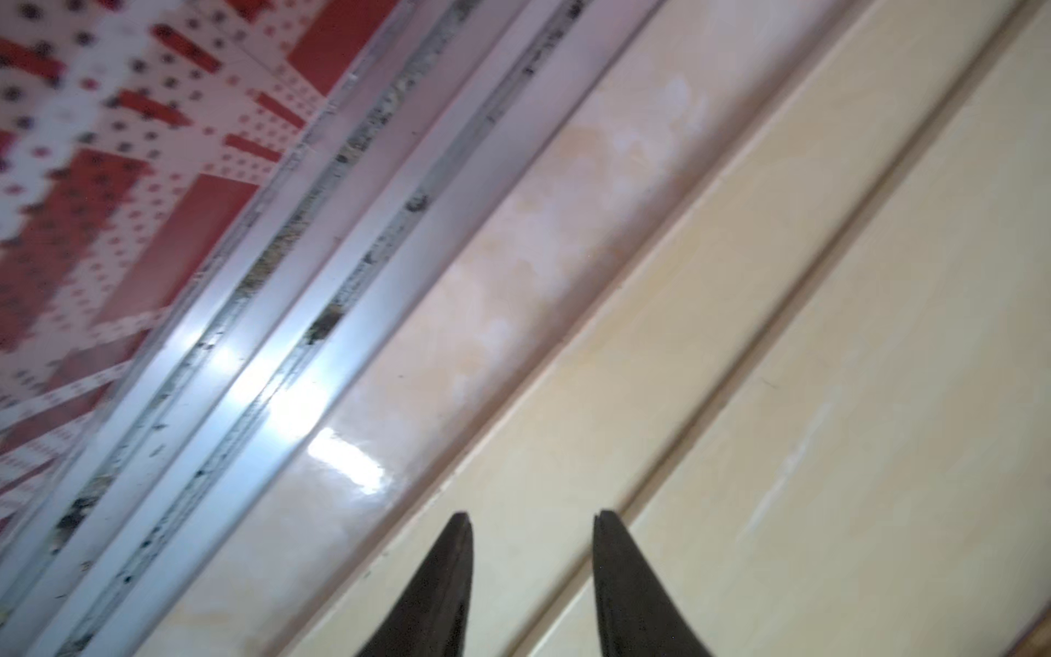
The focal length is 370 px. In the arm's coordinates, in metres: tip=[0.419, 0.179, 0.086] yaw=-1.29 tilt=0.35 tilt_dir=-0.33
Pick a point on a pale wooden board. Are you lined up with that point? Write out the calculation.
Pale wooden board: pixel (578, 439)
Going straight down, the gripper lands at: (500, 427)
Gap right in the image ≈ 0.034 m
Gap up in the image ≈ -0.009 m
Image right, in the arm's axes = (cos(yaw), sin(yaw)) = (cos(-1.29), sin(-1.29)) = (0.277, -0.961)
Image up, in the arm's axes = (-sin(yaw), cos(yaw)) = (0.961, 0.277)
Move = gap right × image right + gap up × image up = 0.034 × (0.277, -0.961) + (-0.009) × (0.961, 0.277) = (0.001, -0.035) m
Target = tip + move = (0.419, 0.179) + (0.001, -0.035) = (0.420, 0.144) m
Length of the move = √(0.001² + (-0.035)²) = 0.035 m
Lined up (within 0.02 m)? 0.035 ≥ 0.02, so no
